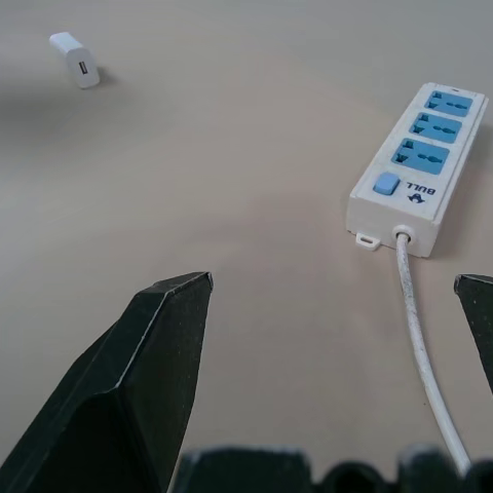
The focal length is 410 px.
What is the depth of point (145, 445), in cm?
6.3
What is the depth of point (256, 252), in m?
0.282
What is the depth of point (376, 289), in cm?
26.3
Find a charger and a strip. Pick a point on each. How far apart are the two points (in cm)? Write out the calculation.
Charger: at (76, 59), depth ≈ 38.6 cm
Strip: at (420, 171), depth ≈ 26.5 cm
Difference across the image ≈ 32.2 cm
Depth difference = 38.6 − 26.5 = 12.1 cm
Straight-line distance = √(difference across the image² + depth difference²) = √(32.2² + 12.1²) = 34.4 cm
